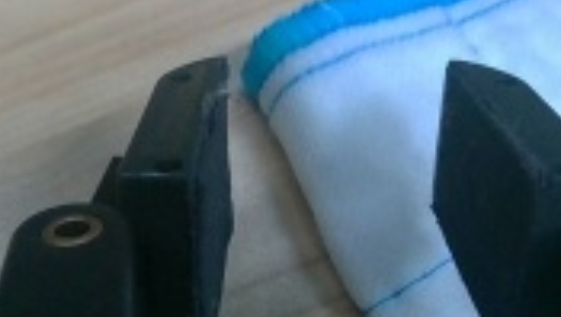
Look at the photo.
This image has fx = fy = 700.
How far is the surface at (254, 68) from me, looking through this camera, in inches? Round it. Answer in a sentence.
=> The estimated depth of the surface at (254, 68) from the camera is 5 in.
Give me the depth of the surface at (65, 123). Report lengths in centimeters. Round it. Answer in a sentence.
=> The surface at (65, 123) lies at roughly 12 cm from the camera.
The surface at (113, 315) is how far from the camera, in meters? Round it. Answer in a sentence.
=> Looking through the camera, the surface at (113, 315) is about 0.06 m away.
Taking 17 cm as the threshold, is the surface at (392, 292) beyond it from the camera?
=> No
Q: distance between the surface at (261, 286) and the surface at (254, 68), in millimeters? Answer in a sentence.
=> As the crow flies, the surface at (261, 286) to the surface at (254, 68) is 40 mm.
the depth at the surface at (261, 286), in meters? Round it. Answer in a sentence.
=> Along the camera's viewing axis, the surface at (261, 286) is 0.12 m out.
